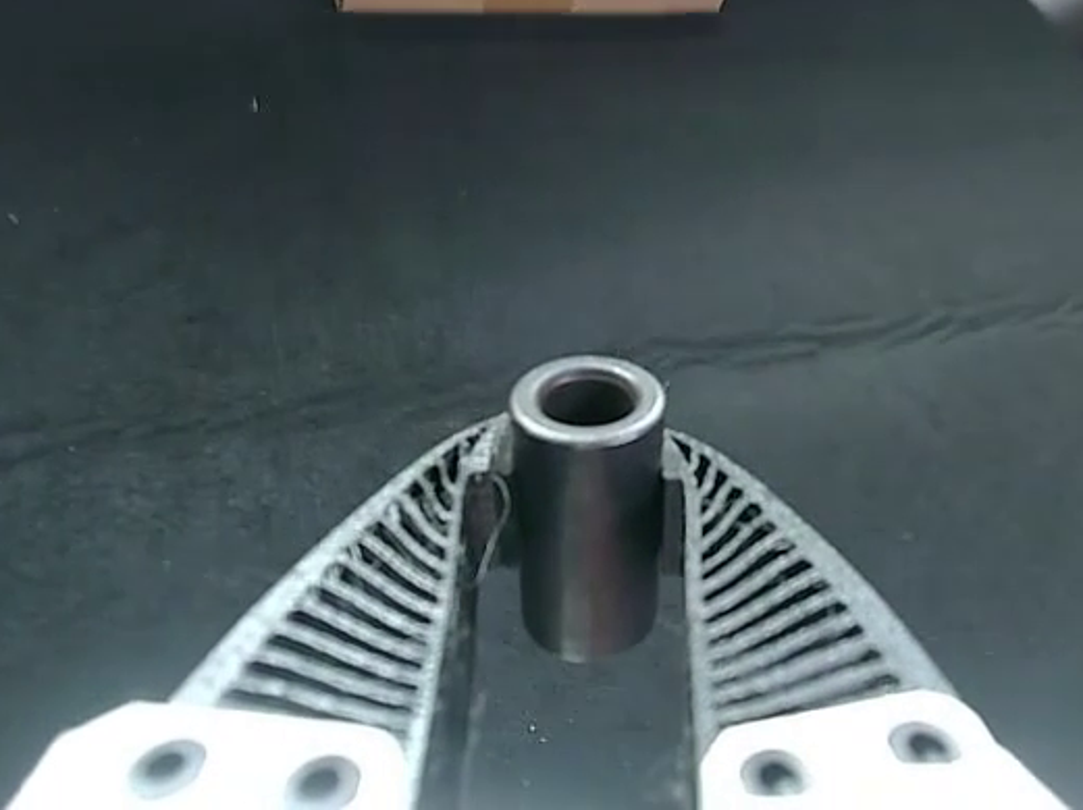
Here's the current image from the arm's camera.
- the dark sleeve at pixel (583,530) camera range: 122 millimeters
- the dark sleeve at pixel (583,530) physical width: 20 millimeters
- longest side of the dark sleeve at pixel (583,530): 43 millimeters
